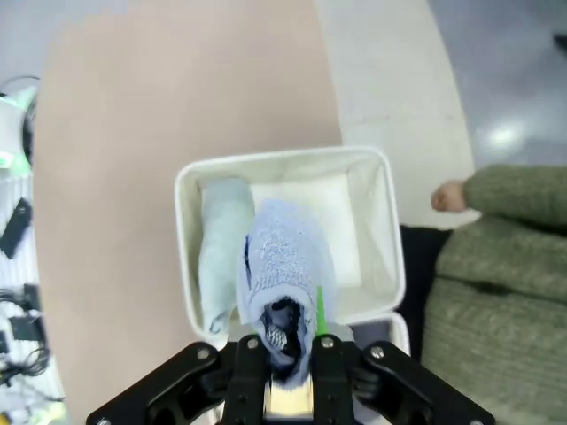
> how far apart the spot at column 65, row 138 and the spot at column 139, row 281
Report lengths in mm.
Roughly 309 millimetres in a straight line.
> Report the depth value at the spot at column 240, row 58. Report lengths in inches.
The camera is 21.5 inches from the spot at column 240, row 58.
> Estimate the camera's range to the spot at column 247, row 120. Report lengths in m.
The depth is 0.538 metres.
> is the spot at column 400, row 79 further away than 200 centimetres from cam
No.
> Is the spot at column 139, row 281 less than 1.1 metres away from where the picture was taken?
Yes.
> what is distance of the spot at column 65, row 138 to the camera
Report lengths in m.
Its depth is about 0.494 metres.
